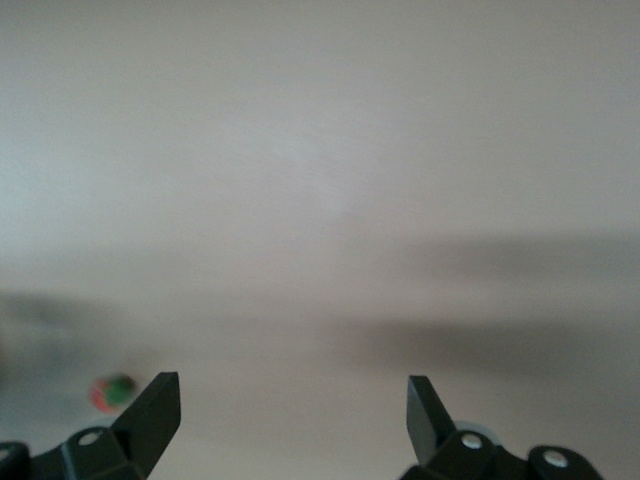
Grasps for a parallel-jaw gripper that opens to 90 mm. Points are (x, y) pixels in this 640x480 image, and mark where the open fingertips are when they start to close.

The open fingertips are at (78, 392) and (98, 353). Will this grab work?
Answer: No

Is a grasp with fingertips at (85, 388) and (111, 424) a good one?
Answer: No

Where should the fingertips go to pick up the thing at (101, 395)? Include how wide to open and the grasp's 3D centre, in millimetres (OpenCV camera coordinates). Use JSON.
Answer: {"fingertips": [[90, 373], [135, 417]], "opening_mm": 65, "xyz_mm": [-209, 153, 382]}

